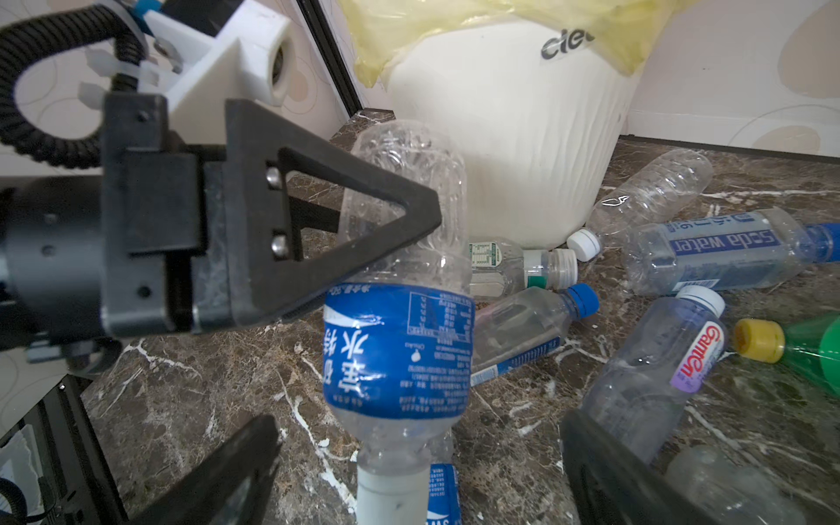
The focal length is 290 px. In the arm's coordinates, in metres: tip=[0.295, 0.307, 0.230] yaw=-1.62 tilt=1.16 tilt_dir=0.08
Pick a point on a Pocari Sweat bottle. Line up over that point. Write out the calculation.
Pocari Sweat bottle: pixel (398, 316)
Going straight down, the gripper lands at: (429, 437)
Error right in the picture ≈ -0.005 m
Error up in the picture ≈ 0.034 m
Picture right, in the arm's axes = (cos(yaw), sin(yaw)) = (cos(-1.62), sin(-1.62)) = (-0.049, -0.999)
Picture up, in the arm's axes = (-sin(yaw), cos(yaw)) = (0.999, -0.049)
Move = error right · picture right + error up · picture up = -0.005 · (-0.049, -0.999) + 0.034 · (0.999, -0.049) = (0.034, 0.003) m
Goal = tip + move = (0.295, 0.307) + (0.034, 0.003) = (0.329, 0.310) m
Length of the move = √(0.034² + 0.003²) = 0.034 m
Lined up already (within 0.02 m)? 0.034 ≥ 0.02, so no
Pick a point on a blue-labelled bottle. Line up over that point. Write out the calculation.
Blue-labelled bottle: pixel (754, 248)
Going straight down, the gripper lands at: (429, 437)
Error right in the picture ≈ 0.251 m
Error up in the picture ≈ 0.140 m
Picture right, in the arm's axes = (cos(yaw), sin(yaw)) = (cos(-1.62), sin(-1.62)) = (-0.049, -0.999)
Picture up, in the arm's axes = (-sin(yaw), cos(yaw)) = (0.999, -0.049)
Move = error right · picture right + error up · picture up = 0.251 · (-0.049, -0.999) + 0.140 · (0.999, -0.049) = (0.128, -0.258) m
Goal = tip + move = (0.295, 0.307) + (0.128, -0.258) = (0.423, 0.049) m
Length of the move = √(0.128² + (-0.258)²) = 0.288 m
Lined up already (within 0.02 m)? 0.288 ≥ 0.02, so no
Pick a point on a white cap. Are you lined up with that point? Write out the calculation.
White cap: pixel (704, 296)
Going straight down, the gripper lands at: (429, 437)
Error right in the picture ≈ 0.207 m
Error up in the picture ≈ 0.111 m
Picture right, in the arm's axes = (cos(yaw), sin(yaw)) = (cos(-1.62), sin(-1.62)) = (-0.049, -0.999)
Picture up, in the arm's axes = (-sin(yaw), cos(yaw)) = (0.999, -0.049)
Move = error right · picture right + error up · picture up = 0.207 · (-0.049, -0.999) + 0.111 · (0.999, -0.049) = (0.101, -0.212) m
Goal = tip + move = (0.295, 0.307) + (0.101, -0.212) = (0.396, 0.095) m
Length of the move = √(0.101² + (-0.212)²) = 0.235 m
Lined up (within 0.02 m)? 0.235 ≥ 0.02, so no
